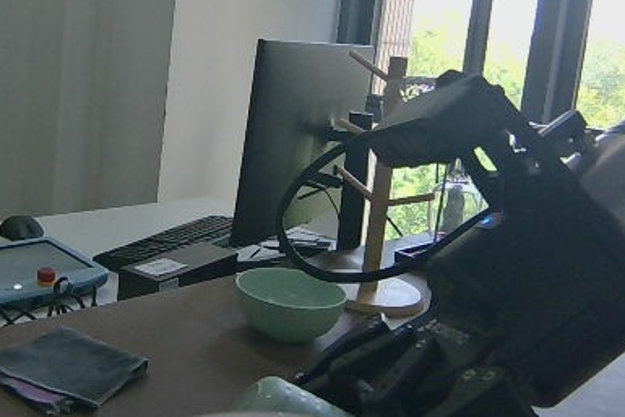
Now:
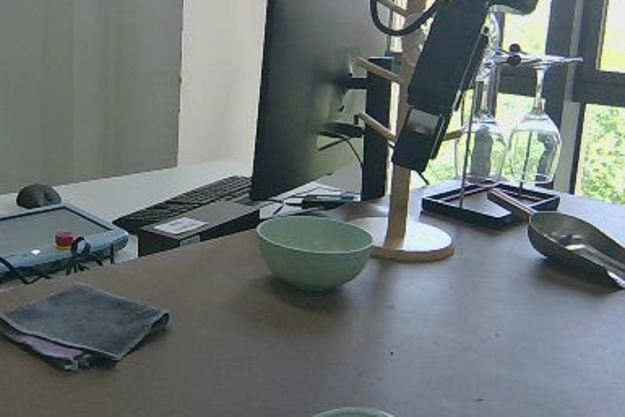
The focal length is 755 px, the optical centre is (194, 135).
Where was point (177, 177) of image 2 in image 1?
[158, 213]
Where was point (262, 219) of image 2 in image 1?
[240, 265]
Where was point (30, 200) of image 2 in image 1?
[12, 231]
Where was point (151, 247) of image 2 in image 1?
[131, 289]
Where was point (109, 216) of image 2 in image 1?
[90, 252]
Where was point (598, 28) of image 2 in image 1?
[572, 86]
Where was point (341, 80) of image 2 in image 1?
[323, 132]
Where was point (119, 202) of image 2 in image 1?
[100, 237]
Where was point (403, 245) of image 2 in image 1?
[375, 300]
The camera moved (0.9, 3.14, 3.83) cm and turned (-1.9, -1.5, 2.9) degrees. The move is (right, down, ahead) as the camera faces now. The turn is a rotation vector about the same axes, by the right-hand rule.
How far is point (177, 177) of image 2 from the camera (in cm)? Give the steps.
In image 1: (158, 213)
Lens distortion: small
Without the rotation = (158, 213) rotated by (1.9, 1.5, -2.9) degrees = (181, 189)
Parallax in y = 189 - 177 = 12 px
Pixels from centre = 189 - 135 = 54 px
Depth = (focal length * move down - pixels from centre * move ahead) / parallax = (755 * 3.14 - 54 * 3.83) / 12 = (2370.7 - 206.82) / 12 = 2163.88 / 12 = 180.3 cm
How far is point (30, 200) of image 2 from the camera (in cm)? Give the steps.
In image 1: (12, 231)
Lens distortion: small
Without the rotation = (12, 231) rotated by (1.9, 1.5, -2.9) degrees = (38, 214)
Parallax in y = 214 - 200 = 14 px
Pixels from centre = 214 - 135 = 79 px
Depth = (focal length * move down - pixels from centre * move ahead) / parallax = (755 * 3.14 - 79 * 3.83) / 14 = (2370.7 - 302.57) / 14 = 2068.13 / 14 = 147.7 cm
